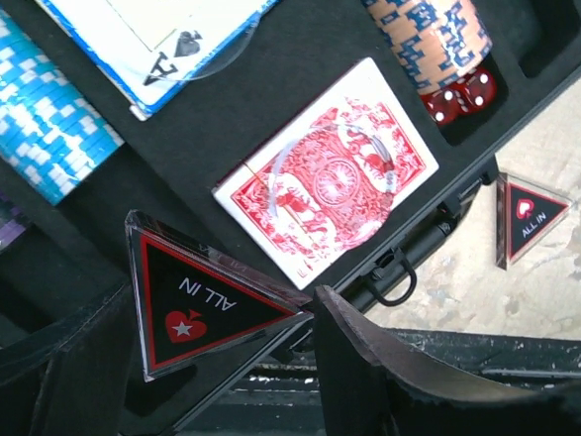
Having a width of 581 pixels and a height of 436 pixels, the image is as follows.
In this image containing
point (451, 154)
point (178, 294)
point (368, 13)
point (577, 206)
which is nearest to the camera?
point (178, 294)

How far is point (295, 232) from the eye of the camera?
0.20 metres

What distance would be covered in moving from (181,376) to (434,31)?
0.20 m

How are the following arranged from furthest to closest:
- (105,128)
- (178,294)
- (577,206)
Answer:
1. (577,206)
2. (105,128)
3. (178,294)

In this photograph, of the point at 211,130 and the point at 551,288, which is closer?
the point at 211,130

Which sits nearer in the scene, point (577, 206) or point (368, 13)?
point (368, 13)

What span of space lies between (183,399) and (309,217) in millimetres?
114

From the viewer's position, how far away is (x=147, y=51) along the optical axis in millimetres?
153

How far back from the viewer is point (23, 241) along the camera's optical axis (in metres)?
0.19

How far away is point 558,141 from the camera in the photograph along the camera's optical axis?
312mm

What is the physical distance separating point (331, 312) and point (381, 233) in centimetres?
12.4

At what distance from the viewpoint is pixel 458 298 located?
322 millimetres

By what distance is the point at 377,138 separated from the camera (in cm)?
19.6

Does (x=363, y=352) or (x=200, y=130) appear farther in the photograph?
(x=200, y=130)

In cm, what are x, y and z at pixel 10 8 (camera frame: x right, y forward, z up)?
(-10.2, 14.6, 7.7)

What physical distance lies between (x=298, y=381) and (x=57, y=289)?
0.543 ft

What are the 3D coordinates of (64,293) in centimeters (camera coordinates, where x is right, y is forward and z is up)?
(-11.1, 19.9, -3.7)

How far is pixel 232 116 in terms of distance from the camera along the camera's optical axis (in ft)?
0.60

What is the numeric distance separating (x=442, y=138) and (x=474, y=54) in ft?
0.13

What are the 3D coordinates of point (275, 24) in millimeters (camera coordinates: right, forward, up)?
(-7, 179, 81)

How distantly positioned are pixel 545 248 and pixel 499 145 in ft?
0.48

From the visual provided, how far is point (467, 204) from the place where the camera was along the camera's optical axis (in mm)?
266

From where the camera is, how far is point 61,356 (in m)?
0.07
